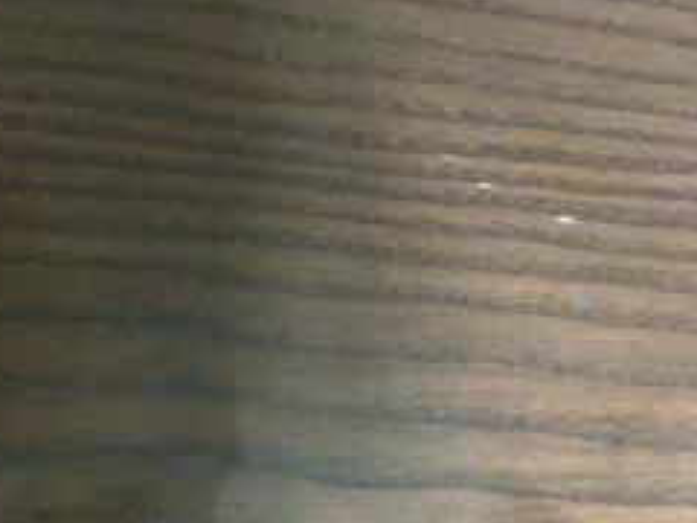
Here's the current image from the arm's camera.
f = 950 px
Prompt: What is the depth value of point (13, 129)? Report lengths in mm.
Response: 104 millimeters

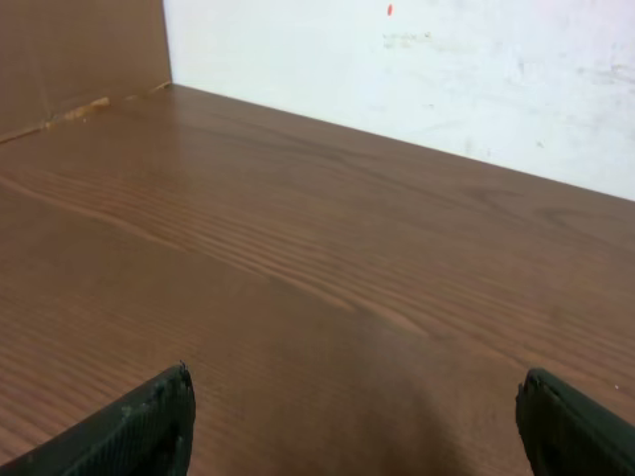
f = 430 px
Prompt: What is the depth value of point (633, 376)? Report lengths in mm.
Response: 298 millimeters

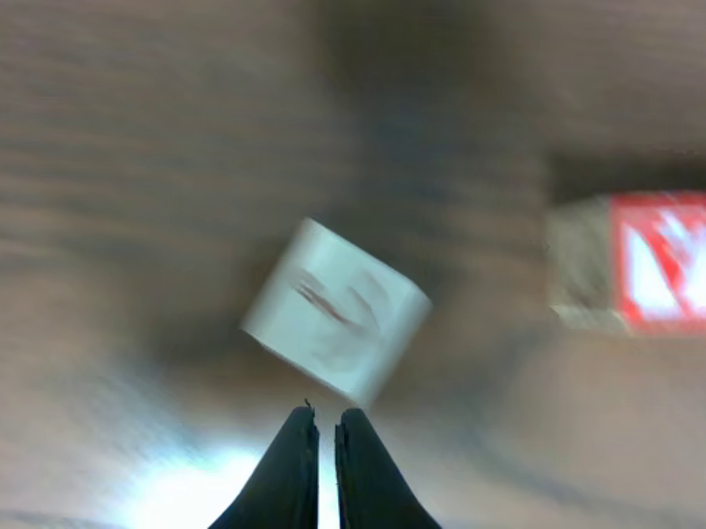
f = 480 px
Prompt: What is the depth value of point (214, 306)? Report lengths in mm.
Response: 134 millimeters

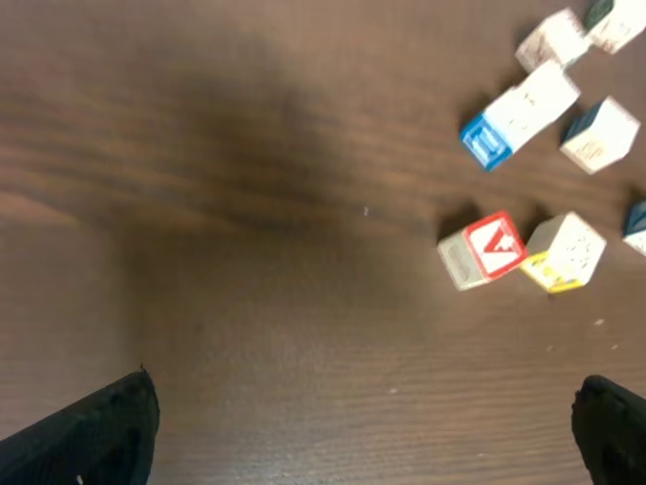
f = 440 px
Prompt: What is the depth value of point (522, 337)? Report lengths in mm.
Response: 243 millimeters

